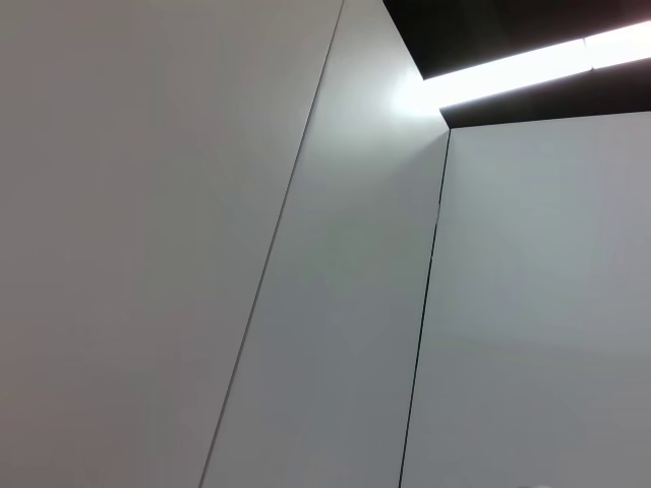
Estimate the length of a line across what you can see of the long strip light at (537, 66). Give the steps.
Actual span: about 11.5 cm
Edge pixels: (534, 51), (542, 83)
Span in the image = sqrt((542 - 534)^2 + (83 - 51)^2) = 33 px
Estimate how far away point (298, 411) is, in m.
0.684
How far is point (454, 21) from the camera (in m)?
2.554
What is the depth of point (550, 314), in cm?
92.9
